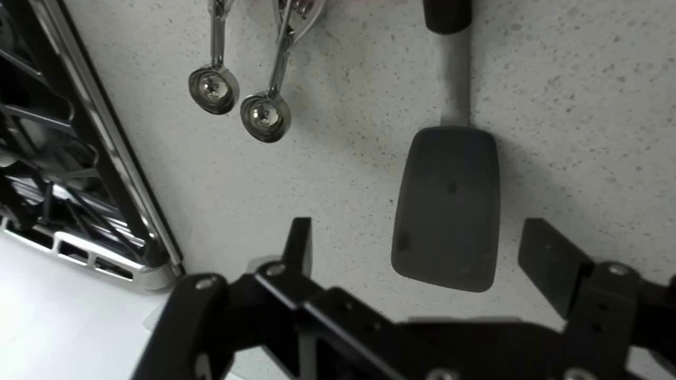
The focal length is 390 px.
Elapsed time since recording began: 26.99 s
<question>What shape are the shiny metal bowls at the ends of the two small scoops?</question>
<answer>Round</answer>
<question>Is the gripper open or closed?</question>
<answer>It is open</answer>
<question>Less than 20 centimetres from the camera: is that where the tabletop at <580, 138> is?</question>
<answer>no</answer>
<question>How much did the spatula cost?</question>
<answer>Can't tell from the photo</answer>
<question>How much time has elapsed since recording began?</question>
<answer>26.99 seconds have elapsed since recording began.</answer>
